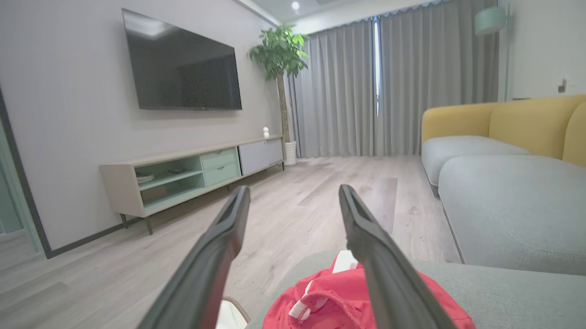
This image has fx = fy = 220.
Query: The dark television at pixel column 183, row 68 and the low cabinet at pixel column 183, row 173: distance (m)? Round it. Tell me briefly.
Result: 1.0m
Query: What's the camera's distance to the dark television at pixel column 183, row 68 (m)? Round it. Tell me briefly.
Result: Estimated at 2.0m.
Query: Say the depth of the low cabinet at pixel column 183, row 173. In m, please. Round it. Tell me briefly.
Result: Somewhere near 1.8m.
